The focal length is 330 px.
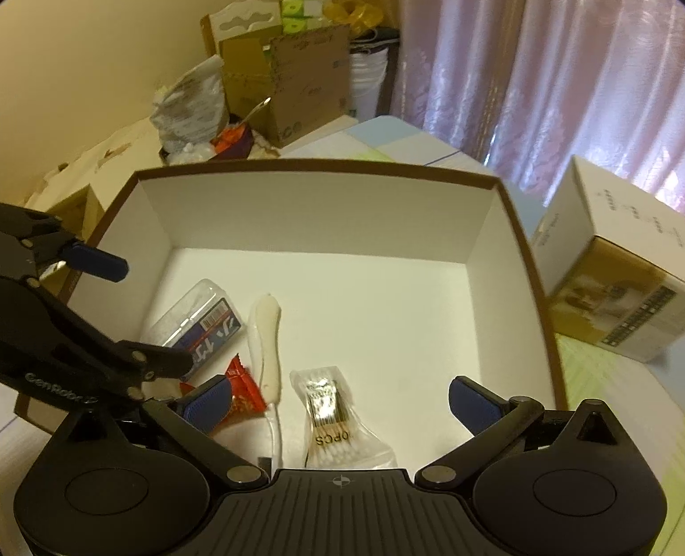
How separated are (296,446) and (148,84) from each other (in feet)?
5.245

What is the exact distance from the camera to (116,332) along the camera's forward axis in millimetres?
250

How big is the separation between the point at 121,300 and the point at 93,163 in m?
1.262

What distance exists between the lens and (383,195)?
281 millimetres

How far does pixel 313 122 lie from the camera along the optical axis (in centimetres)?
110.9

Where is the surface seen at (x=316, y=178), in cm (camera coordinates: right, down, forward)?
(-2.2, -8.5, 27.3)

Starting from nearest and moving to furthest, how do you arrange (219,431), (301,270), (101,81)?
(219,431) → (301,270) → (101,81)

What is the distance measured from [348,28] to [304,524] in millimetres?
1309

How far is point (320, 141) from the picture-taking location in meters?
0.486

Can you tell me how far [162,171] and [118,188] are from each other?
87.9 centimetres

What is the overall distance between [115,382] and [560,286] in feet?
1.032

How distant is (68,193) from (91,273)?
1.201 m

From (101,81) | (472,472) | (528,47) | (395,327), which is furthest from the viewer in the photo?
(101,81)

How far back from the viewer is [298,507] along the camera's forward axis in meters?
0.046

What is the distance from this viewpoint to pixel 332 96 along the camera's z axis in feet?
3.625

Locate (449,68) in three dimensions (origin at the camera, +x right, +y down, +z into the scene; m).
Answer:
(0.430, -0.843, 1.077)

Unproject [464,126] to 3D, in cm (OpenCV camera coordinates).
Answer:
(50.0, -62.9, 119.5)

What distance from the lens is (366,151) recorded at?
46.8 centimetres

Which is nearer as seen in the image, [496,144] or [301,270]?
[301,270]

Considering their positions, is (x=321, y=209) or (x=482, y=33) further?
(x=482, y=33)

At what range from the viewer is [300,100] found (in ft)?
3.254

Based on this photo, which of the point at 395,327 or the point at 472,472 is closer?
the point at 472,472

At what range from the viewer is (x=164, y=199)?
0.294 meters
